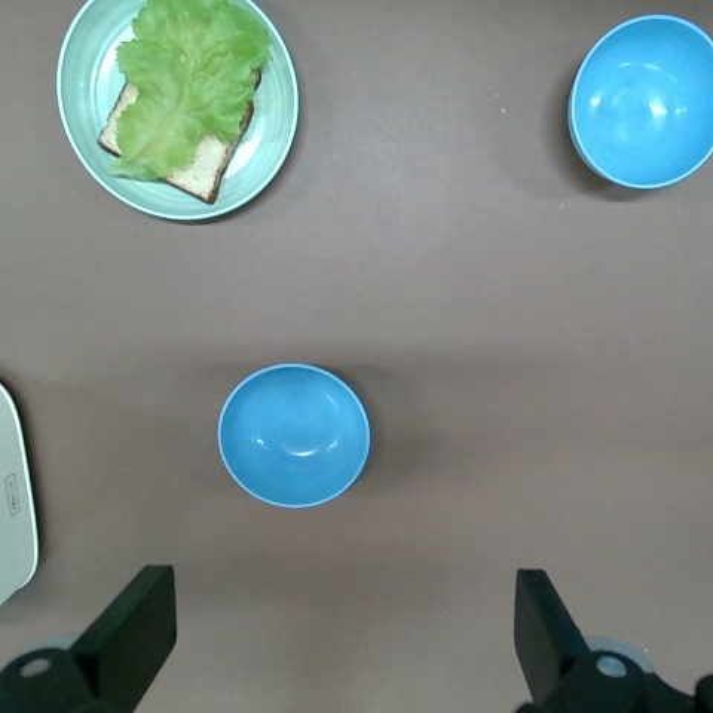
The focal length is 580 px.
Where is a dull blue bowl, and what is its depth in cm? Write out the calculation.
Position in the image: (294, 435)
Edge pixels: (217, 435), (370, 435)
Size in the image = 370 - 217 = 153 px
Physical size ~ 13.6 cm
Depth = focal length * physical size / size in the image = 580 * 13.6 / 153 = 51.6 cm
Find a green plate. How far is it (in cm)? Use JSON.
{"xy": [82, 150], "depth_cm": 48.1}
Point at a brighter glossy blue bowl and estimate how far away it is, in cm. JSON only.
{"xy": [649, 101], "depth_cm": 50.5}
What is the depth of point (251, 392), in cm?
52.3
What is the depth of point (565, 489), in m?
0.59
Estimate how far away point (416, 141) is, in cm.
51.1
